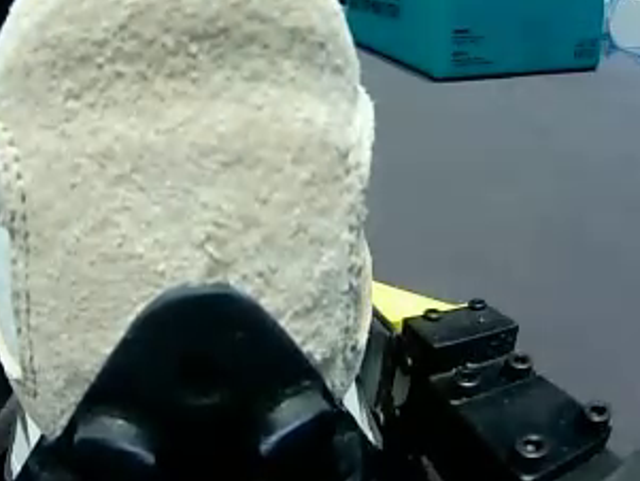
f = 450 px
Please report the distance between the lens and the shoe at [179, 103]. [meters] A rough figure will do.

about 0.06m

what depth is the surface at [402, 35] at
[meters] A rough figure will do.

about 0.46m

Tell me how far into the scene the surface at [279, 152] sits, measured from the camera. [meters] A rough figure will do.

about 0.07m

